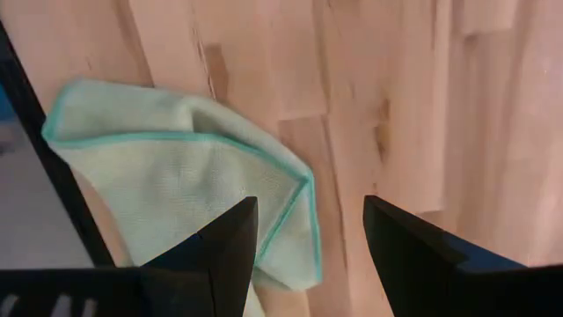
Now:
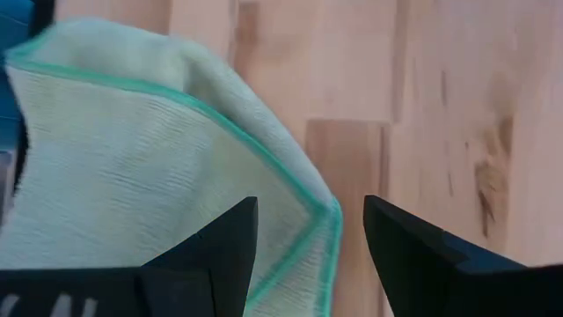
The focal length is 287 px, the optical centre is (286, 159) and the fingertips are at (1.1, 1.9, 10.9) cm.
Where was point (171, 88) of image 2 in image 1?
[186, 130]
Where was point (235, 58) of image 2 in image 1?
[216, 90]
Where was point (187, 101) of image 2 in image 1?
[204, 136]
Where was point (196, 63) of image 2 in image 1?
[198, 109]
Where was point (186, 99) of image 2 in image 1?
[202, 135]
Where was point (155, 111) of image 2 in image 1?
[185, 148]
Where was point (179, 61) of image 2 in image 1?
[188, 111]
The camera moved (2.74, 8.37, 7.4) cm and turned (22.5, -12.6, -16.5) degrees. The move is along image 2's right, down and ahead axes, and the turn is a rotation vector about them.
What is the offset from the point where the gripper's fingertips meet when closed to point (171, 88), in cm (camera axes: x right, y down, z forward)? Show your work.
Same point in image 1: (186, 130)
Lens distortion: small
Corrected for the turn = (186, 130) rotated by (-22.5, 12.6, 16.5) degrees = (247, 225)
Disparity in y = 225 − 88 = 137 px
Pixels from centre = 225 − 159 = 66 px
Depth = (focal length × move down − pixels from centre × move ahead) / disparity = (287 × 8.37 − 66 × 7.4) / 137 = (2402.19 − 488.4) / 137 = 1913.79 / 137 = 14.0 cm
Right of the camera = (x − centre x) × depth / focal length = (171 − 286) × 14.0 / 287 = -5.6 cm
Down from the camera = (y − centre y) × depth / focal length = (88 − 159) × 14.0 / 287 = -3.5 cm
From the fingertips = (right, down, depth) − fingertips = (-5.6, -3.5, 14.0) − (1.1, 1.9, 10.9) = (-6.7, -5.4, 3.1) cm
Between the fingers? no
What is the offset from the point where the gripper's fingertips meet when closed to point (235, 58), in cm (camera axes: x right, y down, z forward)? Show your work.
Same point in image 1: (216, 90)
Lens distortion: small
Corrected for the turn = (216, 90) rotated by (-22.5, 12.6, 16.5) degrees = (287, 196)
Disparity in y = 196 − 58 = 138 px
Pixels from centre = 196 − 159 = 37 px
Depth = (focal length × move down − pixels from centre × move ahead) / disparity = (287 × 8.37 − 37 × 7.4) / 138 = (2402.19 − 273.8) / 138 = 2128.39 / 138 = 15.4 cm
Right of the camera = (x − centre x) × depth / focal length = (235 − 286) × 15.4 / 287 = -2.7 cm
Down from the camera = (y − centre y) × depth / focal length = (58 − 159) × 15.4 / 287 = -5.4 cm
From the fingertips = (right, down, depth) − fingertips = (-2.7, -5.4, 15.4) − (1.1, 1.9, 10.9) = (-3.8, -7.3, 4.5) cm
Between the fingers? no
